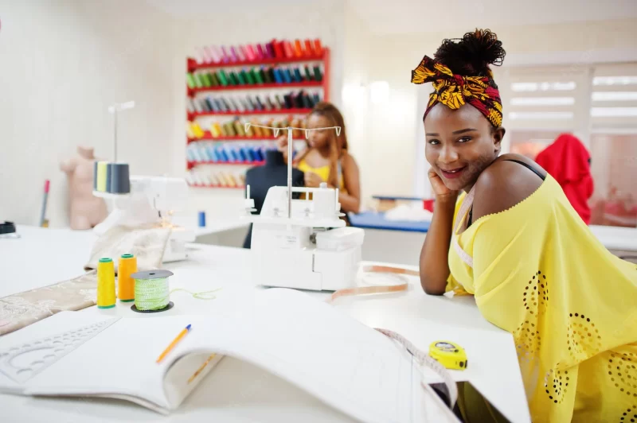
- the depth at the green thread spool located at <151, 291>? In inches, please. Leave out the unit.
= 42.1
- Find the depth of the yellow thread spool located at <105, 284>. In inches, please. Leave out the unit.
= 43.1
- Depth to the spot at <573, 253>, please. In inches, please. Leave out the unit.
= 40.6
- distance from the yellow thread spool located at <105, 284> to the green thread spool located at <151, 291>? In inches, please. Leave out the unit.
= 4.1
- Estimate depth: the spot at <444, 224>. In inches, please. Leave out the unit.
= 50.1
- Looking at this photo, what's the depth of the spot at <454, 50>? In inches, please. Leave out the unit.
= 43.0
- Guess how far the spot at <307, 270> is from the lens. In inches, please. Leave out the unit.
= 48.5
